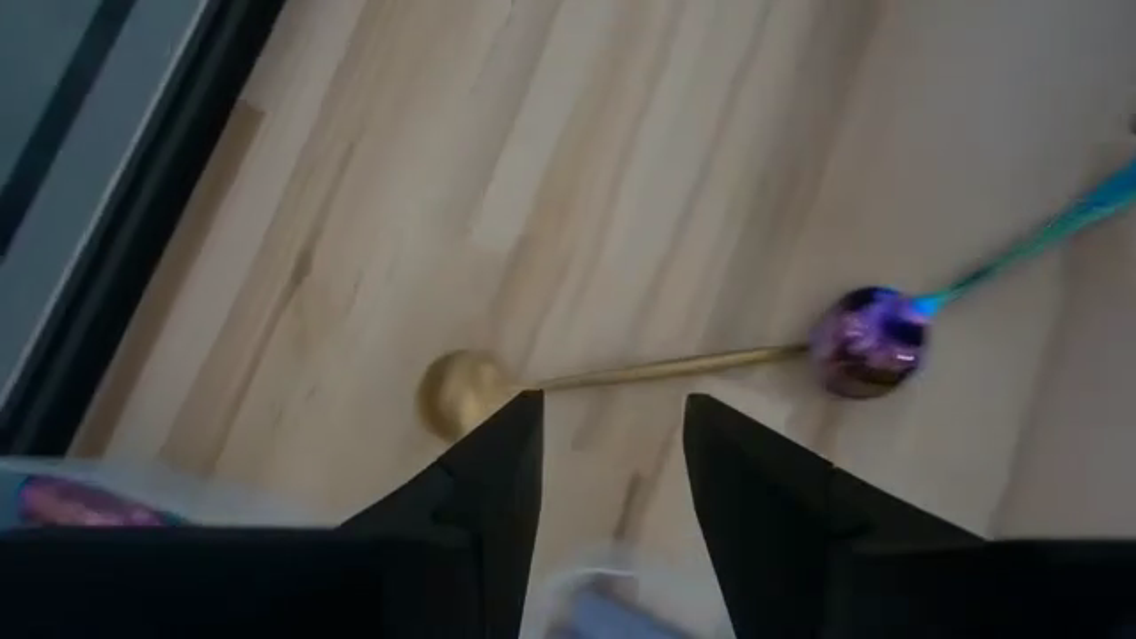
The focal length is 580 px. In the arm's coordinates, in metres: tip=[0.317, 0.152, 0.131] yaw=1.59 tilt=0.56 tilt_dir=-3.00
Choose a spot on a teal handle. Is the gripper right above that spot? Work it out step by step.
Teal handle: at (1041, 240)
Going straight down, the gripper lands at: (621, 437)
Error right in the image ~ 0.186 m
Error up in the image ~ 0.084 m
Image right, in the arm's axes = (cos(yaw), sin(yaw)) = (cos(1.59), sin(1.59)) = (-0.019, 1.000)
Image up, in the arm's axes = (-sin(yaw), cos(yaw)) = (-1.000, -0.019)
Move = error right * image right + error up * image up = 0.186 * (-0.019, 1.000) + 0.084 * (-1.000, -0.019) = (-0.088, 0.184) m
Target = tip + move = (0.317, 0.152) + (-0.088, 0.184) = (0.229, 0.336) m
Length of the move = sqrt((-0.088)**2 + 0.184**2) = 0.204 m
Lined up (within 0.02 m)? 0.204 >= 0.02, so no
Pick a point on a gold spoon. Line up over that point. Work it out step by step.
Gold spoon: at (465, 386)
Going straight down, the gripper lands at: (621, 437)
Error right in the image ~ -0.065 m
Error up in the image ~ 0.021 m
Image right, in the arm's axes = (cos(yaw), sin(yaw)) = (cos(1.59), sin(1.59)) = (-0.019, 1.000)
Image up, in the arm's axes = (-sin(yaw), cos(yaw)) = (-1.000, -0.019)
Move = error right * image right + error up * image up = -0.065 * (-0.019, 1.000) + 0.021 * (-1.000, -0.019) = (-0.020, -0.065) m
Target = tip + move = (0.317, 0.152) + (-0.020, -0.065) = (0.297, 0.087) m
Length of the move = sqrt((-0.020)**2 + (-0.065)**2) = 0.068 m
Lined up to begin with (within 0.02 m)? 0.068 >= 0.02, so no
